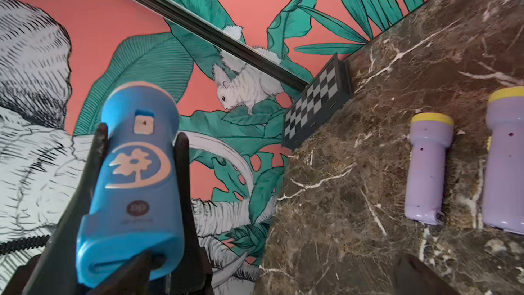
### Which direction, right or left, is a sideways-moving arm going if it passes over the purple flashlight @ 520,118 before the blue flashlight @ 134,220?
left

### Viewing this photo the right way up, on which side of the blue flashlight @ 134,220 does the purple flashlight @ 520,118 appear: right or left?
right

